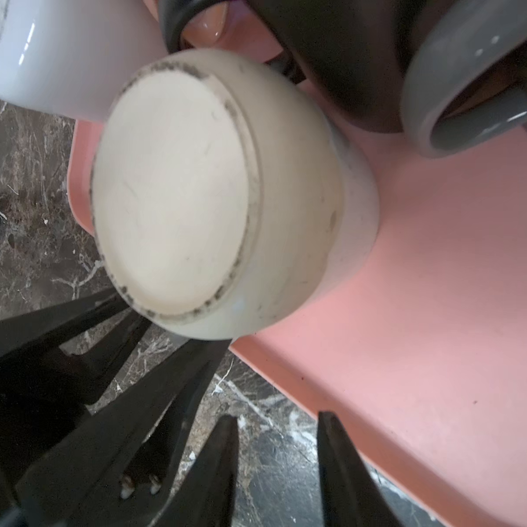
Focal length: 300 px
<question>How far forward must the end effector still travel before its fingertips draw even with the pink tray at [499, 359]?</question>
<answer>About 0.032 meters.</answer>
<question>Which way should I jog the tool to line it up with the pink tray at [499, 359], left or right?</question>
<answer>Right.</answer>
